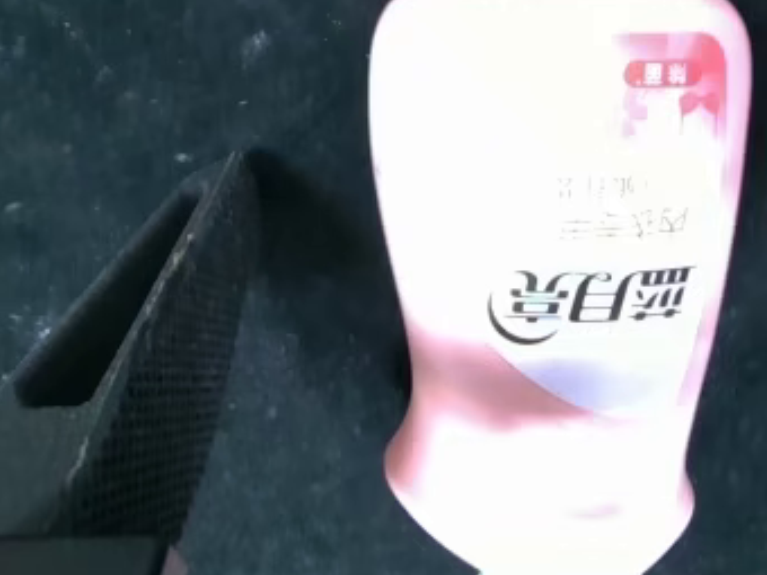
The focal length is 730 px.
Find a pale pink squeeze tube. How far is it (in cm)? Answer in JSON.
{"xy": [562, 95], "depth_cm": 9.0}
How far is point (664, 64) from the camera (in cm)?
8.9
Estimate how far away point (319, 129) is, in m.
0.11
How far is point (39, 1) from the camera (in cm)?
10.6
